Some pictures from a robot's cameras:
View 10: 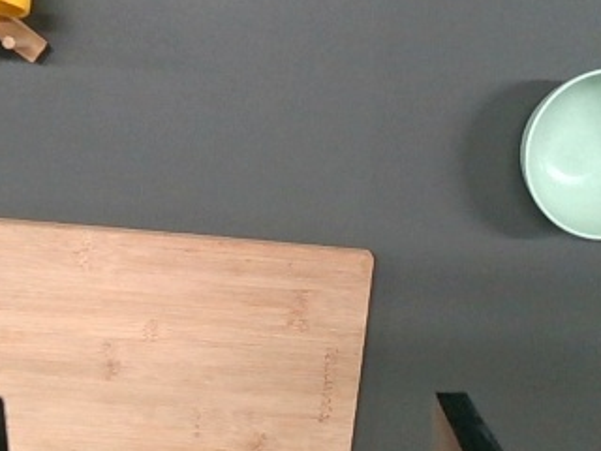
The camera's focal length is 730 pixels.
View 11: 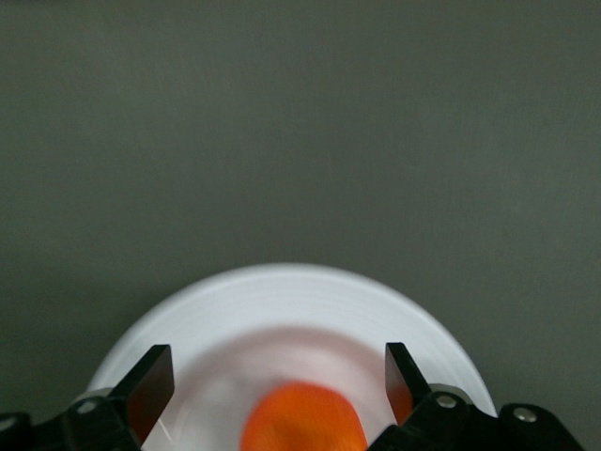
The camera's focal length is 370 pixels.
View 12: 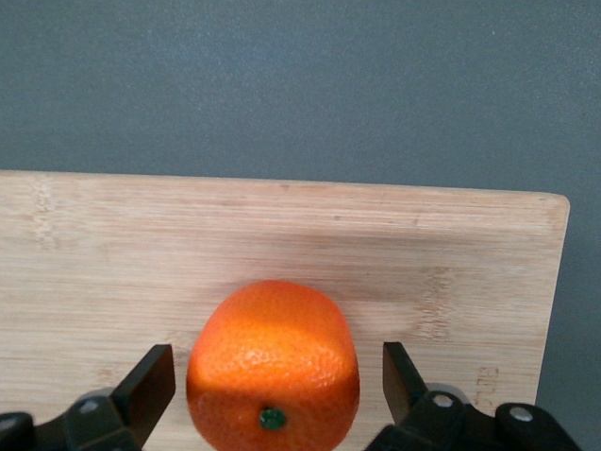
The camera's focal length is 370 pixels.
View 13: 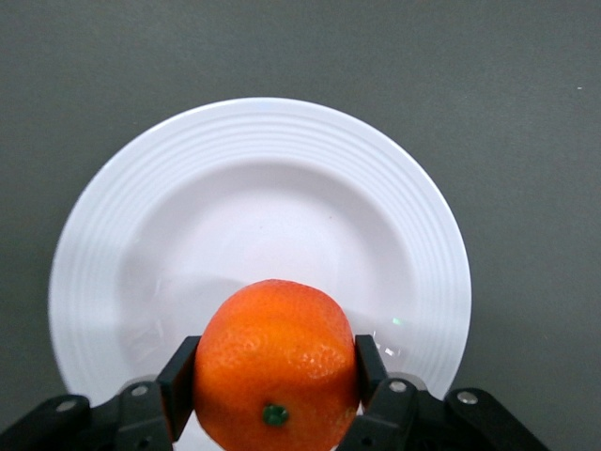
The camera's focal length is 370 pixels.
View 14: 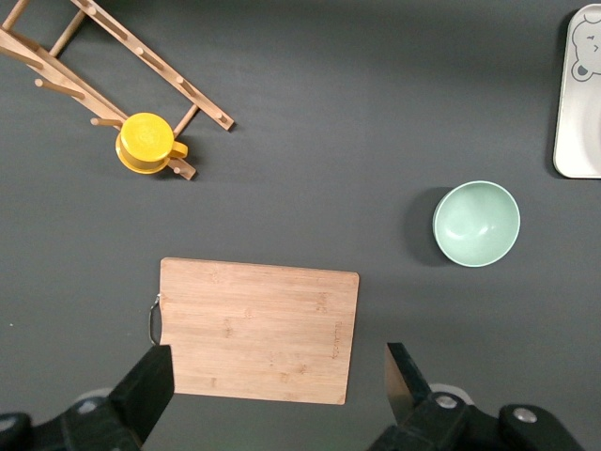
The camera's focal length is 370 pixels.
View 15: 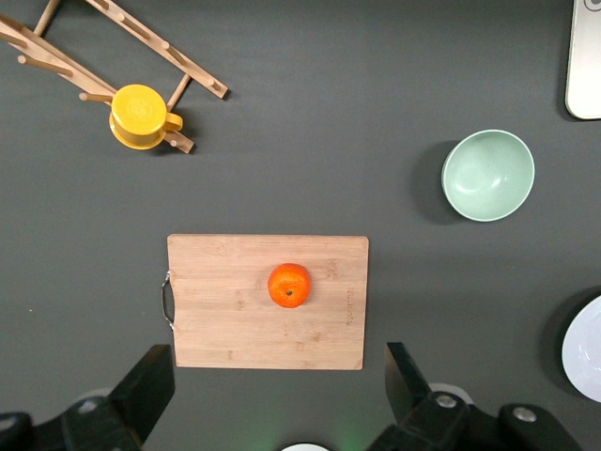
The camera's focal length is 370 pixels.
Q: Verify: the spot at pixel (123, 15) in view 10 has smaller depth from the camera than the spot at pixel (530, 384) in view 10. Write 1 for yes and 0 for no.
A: 1
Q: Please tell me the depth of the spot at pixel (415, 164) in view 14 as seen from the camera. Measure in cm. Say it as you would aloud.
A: sixty centimetres
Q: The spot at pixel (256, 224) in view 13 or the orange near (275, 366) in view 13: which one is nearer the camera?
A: the orange near (275, 366) in view 13
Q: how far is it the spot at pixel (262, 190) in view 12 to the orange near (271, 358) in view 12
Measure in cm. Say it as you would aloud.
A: seven centimetres
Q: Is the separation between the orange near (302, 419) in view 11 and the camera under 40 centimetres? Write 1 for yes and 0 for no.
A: 1
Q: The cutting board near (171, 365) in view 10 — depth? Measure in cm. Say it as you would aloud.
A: sixty-three centimetres
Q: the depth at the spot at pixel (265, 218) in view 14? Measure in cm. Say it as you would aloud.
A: sixty-one centimetres
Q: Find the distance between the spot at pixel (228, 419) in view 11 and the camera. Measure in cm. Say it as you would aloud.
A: twenty-one centimetres
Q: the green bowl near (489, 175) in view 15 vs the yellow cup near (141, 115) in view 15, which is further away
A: the green bowl
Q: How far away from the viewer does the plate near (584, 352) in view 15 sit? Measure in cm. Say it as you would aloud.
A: sixty-three centimetres
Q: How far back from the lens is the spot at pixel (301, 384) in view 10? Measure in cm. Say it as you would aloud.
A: sixty-four centimetres
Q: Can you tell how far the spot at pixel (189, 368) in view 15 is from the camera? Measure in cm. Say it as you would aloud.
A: sixty-six centimetres
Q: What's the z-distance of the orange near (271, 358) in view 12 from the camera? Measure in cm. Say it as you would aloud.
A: twelve centimetres
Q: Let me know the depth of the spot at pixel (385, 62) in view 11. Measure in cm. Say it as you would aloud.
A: twenty-two centimetres
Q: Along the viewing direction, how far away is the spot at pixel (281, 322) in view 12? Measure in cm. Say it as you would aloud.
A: thirteen centimetres
